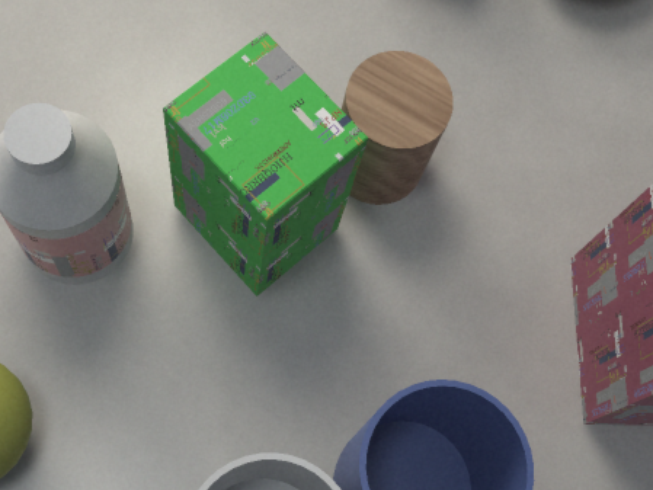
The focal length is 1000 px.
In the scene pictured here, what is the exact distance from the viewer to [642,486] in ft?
1.833

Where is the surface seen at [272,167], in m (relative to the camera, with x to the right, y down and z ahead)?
(-0.025, -0.035, 0.458)

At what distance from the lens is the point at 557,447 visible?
561mm

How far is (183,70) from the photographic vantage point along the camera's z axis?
611 mm

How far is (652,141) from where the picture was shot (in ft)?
2.061

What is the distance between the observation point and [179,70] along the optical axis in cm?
61.1

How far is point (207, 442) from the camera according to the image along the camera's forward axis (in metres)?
0.542

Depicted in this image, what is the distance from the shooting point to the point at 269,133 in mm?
463

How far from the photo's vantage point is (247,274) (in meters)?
0.550

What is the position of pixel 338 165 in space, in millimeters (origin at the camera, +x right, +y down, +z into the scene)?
(5, -37, 466)

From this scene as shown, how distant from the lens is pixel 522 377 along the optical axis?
57.2 centimetres

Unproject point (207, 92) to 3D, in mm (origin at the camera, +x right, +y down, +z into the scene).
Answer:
(-56, -71, 466)
